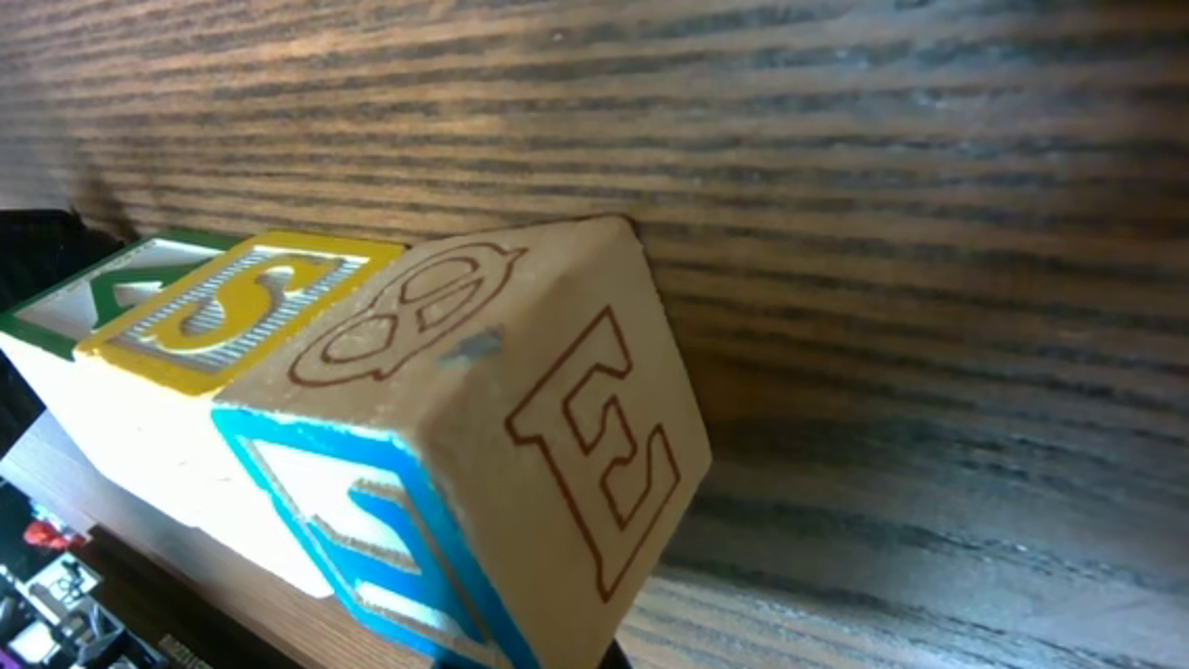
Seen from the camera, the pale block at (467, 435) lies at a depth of 47mm.
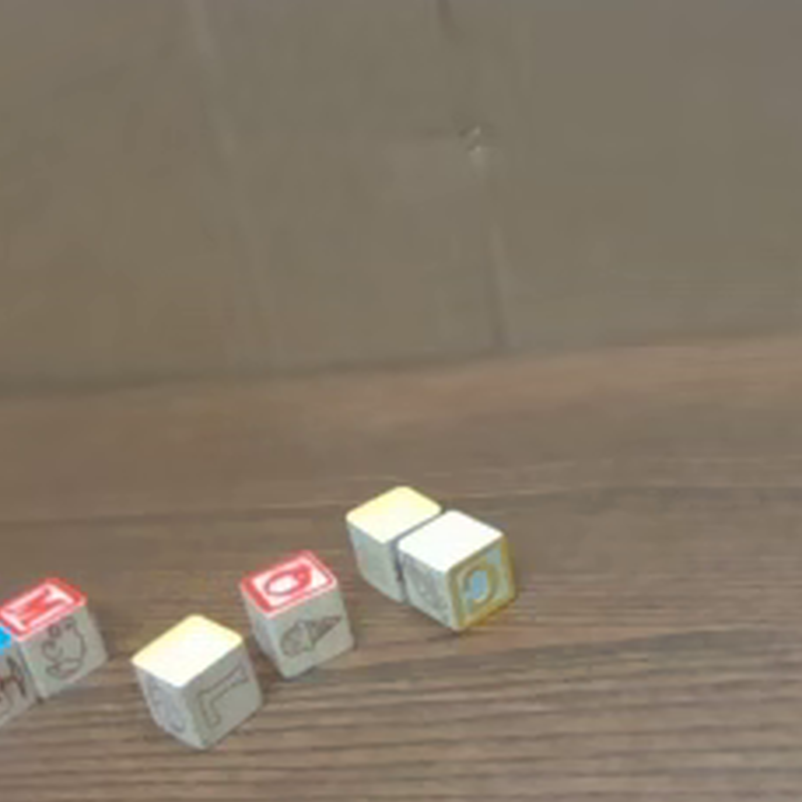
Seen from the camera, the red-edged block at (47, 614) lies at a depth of 442mm.
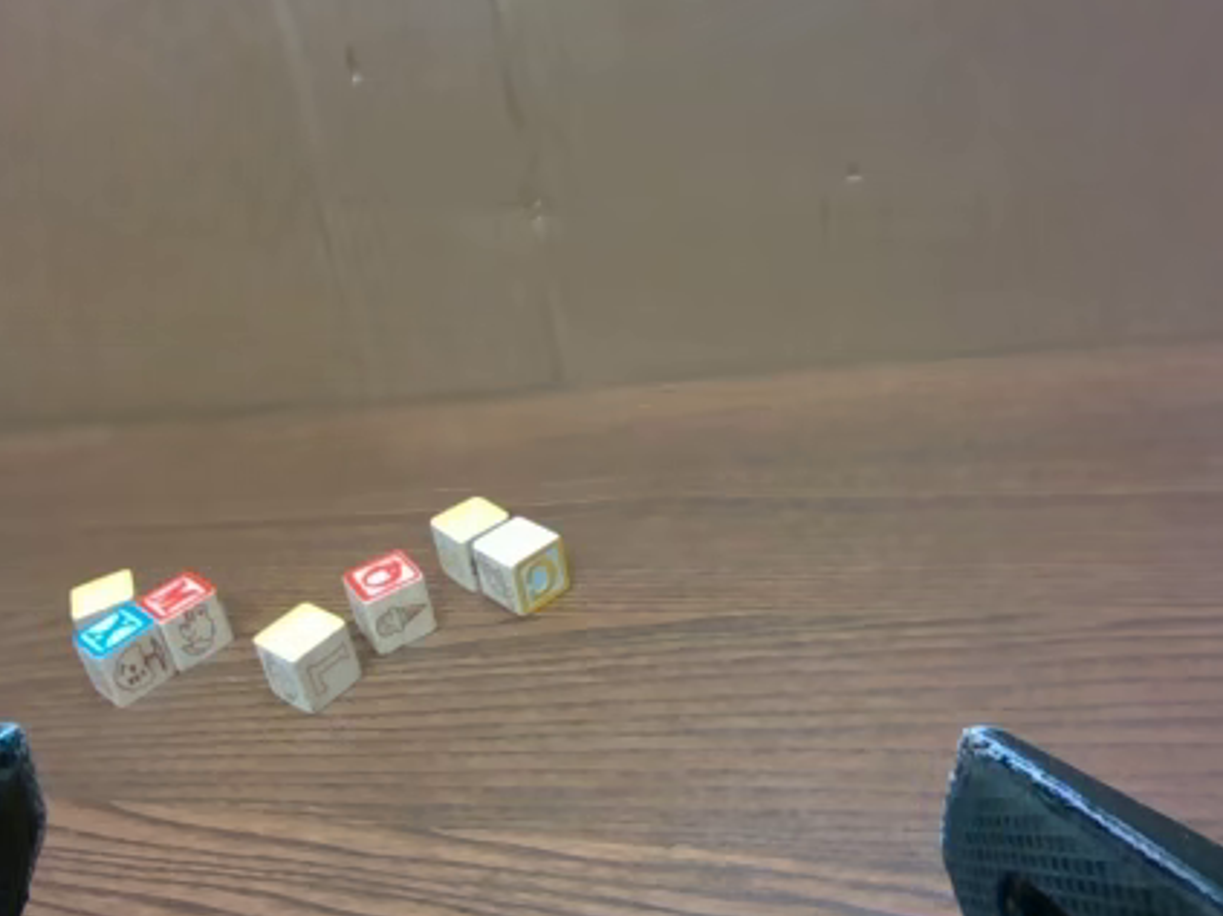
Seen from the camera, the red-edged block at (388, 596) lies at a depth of 415mm.
